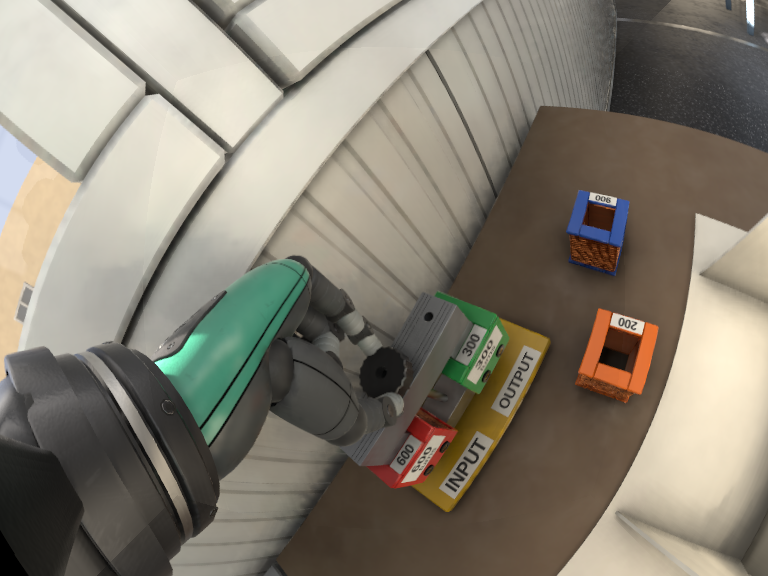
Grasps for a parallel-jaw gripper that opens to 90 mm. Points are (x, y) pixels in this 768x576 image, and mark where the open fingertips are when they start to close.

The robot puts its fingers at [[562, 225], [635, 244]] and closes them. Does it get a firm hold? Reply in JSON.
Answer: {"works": true}

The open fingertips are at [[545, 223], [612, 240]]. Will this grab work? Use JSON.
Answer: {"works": false, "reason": "finger_hits_object"}

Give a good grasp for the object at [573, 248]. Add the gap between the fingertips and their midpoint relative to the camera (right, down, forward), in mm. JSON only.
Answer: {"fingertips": [[565, 225], [632, 243]], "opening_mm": 80, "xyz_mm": [226, -57, 265]}

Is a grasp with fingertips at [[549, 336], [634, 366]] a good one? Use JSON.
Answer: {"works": false, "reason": "finger_hits_object"}

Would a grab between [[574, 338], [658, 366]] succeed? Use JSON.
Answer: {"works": true}

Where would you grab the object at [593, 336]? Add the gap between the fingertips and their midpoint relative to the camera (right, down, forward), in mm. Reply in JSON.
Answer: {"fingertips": [[576, 346], [653, 371]], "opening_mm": 80, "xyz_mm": [202, 62, 210]}

